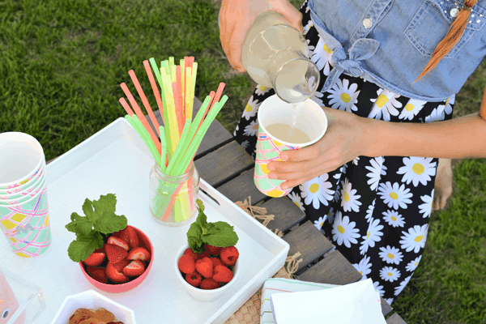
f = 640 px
### How do the surface at (x=347, y=5) and the mint sprig @ (x=94, y=226) compare, which is closer to the camera?
The mint sprig @ (x=94, y=226)

### Work out how far the bundle of straws is from the camera's viewpoint. Round it. Spell it out.
Seventy-two centimetres

### So how far is the mint sprig @ (x=94, y=226) from the drinking straw @ (x=141, y=117)? Round it. Spell it out.
Thirteen centimetres

### How far off is the surface at (x=393, y=275) from whoever took this picture? Round it. Spell it out.
One hundred four centimetres

### I'm trying to tell which is farther from the camera, the surface at (x=382, y=187) or the paper cup @ (x=277, y=146).
The surface at (x=382, y=187)

### What is the depth value of the glass jar? Round it. Spell it out.
Seventy-eight centimetres

### the camera and the pink bowl @ (x=129, y=283) more than 40 centimetres apart?
Yes

### Does the gap between the lens and the drinking straw @ (x=141, y=117) exceed 100 centimetres?
No

